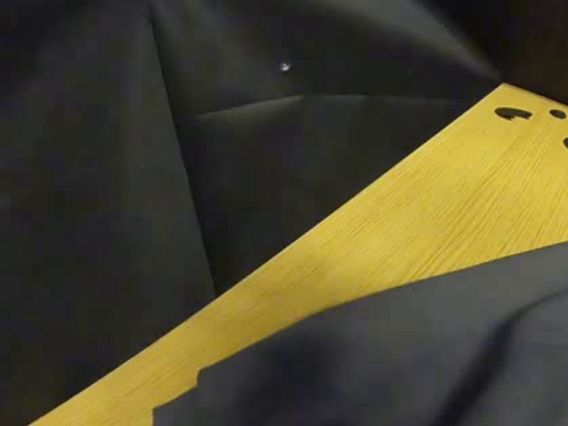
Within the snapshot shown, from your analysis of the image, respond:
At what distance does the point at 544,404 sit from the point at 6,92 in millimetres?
575

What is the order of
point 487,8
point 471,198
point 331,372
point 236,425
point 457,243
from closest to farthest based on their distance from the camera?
1. point 236,425
2. point 331,372
3. point 457,243
4. point 471,198
5. point 487,8

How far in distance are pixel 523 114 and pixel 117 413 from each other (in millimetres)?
544

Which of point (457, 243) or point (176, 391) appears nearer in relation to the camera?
point (176, 391)

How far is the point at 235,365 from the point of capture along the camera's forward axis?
19.1 cm

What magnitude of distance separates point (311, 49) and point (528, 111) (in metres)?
0.302

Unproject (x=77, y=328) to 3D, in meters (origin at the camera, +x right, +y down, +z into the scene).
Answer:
(-0.285, 0.180, 0.532)

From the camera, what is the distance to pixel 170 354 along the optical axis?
0.209 m

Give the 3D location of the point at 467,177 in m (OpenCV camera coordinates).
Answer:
(0.161, -0.038, 0.357)

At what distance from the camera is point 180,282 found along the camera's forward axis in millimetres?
633

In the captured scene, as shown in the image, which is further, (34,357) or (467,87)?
(467,87)

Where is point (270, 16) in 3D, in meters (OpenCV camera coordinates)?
(-0.011, -0.302, 0.534)

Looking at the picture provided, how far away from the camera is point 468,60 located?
54.2cm

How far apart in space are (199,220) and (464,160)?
394 mm

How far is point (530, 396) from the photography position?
0.564ft

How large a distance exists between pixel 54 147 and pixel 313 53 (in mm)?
367

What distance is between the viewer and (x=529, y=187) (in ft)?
1.117

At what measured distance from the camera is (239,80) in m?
0.569

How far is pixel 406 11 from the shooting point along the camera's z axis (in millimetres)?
511

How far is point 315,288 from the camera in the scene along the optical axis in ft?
0.827

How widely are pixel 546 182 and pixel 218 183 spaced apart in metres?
0.434

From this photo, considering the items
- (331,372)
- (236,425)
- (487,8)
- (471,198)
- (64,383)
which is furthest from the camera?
(64,383)

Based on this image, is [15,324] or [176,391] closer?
[176,391]
